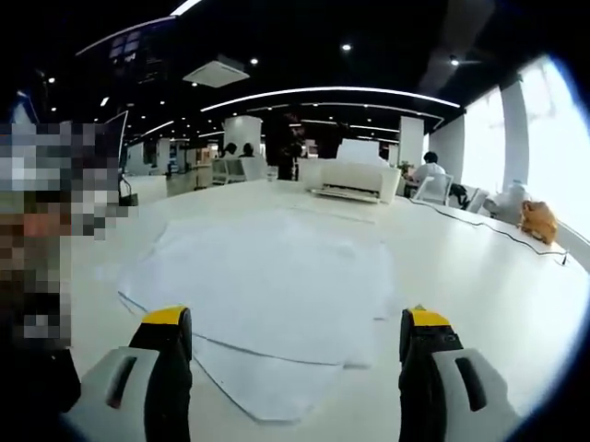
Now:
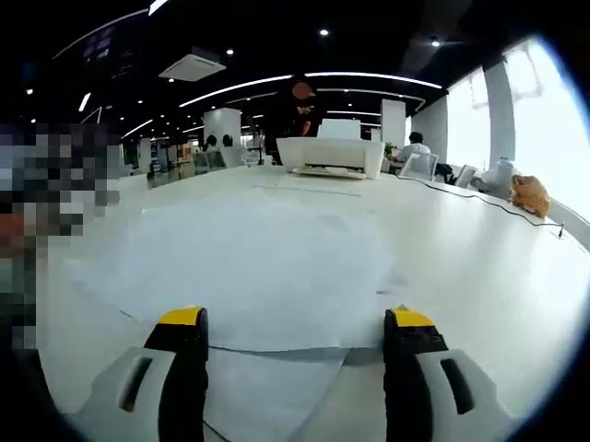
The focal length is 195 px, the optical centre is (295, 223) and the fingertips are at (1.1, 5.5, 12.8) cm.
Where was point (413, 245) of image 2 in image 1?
[418, 274]
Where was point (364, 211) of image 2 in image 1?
[376, 237]
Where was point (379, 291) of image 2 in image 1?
[377, 318]
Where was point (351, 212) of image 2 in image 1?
[363, 238]
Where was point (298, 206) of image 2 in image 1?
[313, 229]
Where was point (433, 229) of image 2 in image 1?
[440, 257]
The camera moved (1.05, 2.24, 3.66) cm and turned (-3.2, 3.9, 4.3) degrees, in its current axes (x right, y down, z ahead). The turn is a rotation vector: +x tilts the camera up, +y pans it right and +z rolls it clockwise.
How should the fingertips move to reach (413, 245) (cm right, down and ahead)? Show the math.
In image 1: (418, 274)
Lens distortion: too large to triangulate
Depth by eye ≈ 20.5 cm
Right of the camera ≈ 14.4 cm
Down from the camera ≈ 2.7 cm
From the fingertips = (right, down, depth) - fingertips = (14.4, 2.7, 20.5) - (1.1, 5.5, 12.8) = (13.3, -2.8, 7.7) cm
Between the fingers? no
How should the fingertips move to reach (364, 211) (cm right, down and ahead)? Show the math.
In image 1: (376, 237)
Lens distortion: too large to triangulate
Depth by eye ≈ 32.4 cm
Right of the camera ≈ 12.1 cm
Down from the camera ≈ -2.1 cm
From the fingertips = (right, down, depth) - fingertips = (12.1, -2.1, 32.4) - (1.1, 5.5, 12.8) = (11.0, -7.6, 19.6) cm
Between the fingers? no
